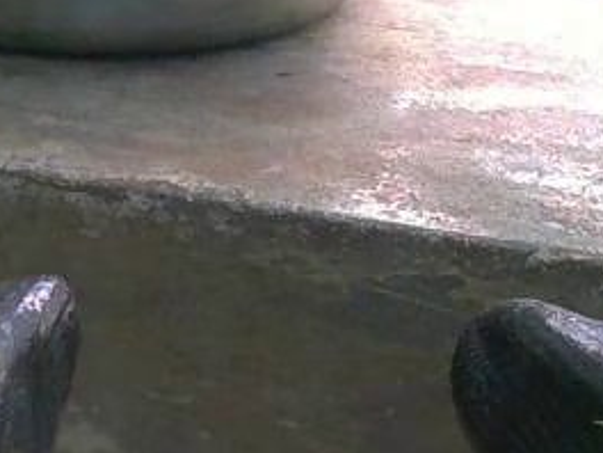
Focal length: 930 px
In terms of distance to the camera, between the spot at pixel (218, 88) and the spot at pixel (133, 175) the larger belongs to the spot at pixel (218, 88).
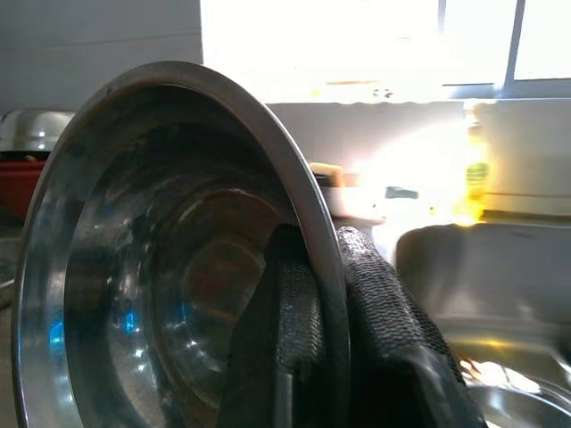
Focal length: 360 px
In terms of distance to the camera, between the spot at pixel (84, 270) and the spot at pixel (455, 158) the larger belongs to the spot at pixel (455, 158).
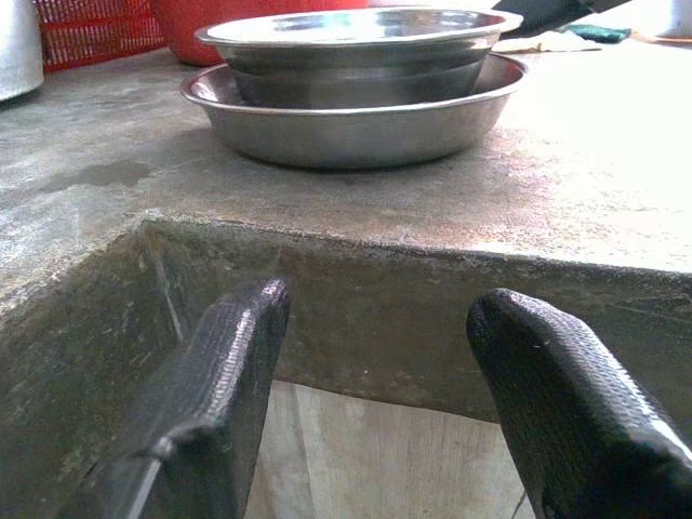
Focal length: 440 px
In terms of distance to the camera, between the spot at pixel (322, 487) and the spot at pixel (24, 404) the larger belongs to the spot at pixel (322, 487).
